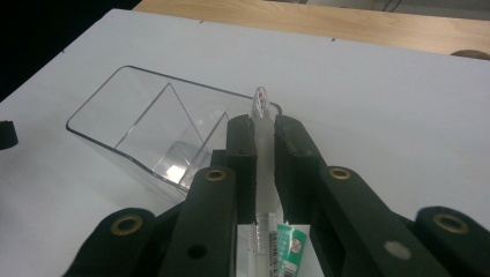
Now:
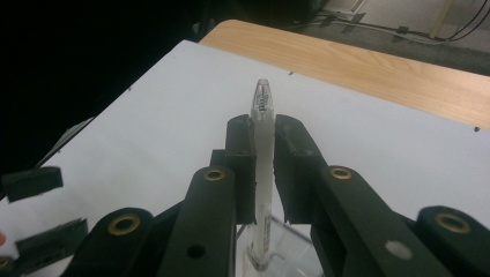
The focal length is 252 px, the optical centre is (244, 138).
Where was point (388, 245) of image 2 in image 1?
on the gripper
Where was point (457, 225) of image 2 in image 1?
on the gripper
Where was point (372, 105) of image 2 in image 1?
[263, 35]
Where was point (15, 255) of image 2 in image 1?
out of view
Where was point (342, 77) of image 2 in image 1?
[248, 23]
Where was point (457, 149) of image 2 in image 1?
[320, 55]
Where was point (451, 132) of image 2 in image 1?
[318, 44]
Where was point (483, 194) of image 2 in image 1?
[332, 79]
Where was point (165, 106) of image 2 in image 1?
[97, 60]
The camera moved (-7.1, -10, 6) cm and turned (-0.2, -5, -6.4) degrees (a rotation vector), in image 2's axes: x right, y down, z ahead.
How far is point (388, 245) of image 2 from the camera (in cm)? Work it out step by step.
In image 1: it moves with the camera, so can't triangulate
Estimated depth ≈ 4.9 cm
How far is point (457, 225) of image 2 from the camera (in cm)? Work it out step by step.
In image 1: it moves with the camera, so can't triangulate
Estimated depth ≈ 5.7 cm
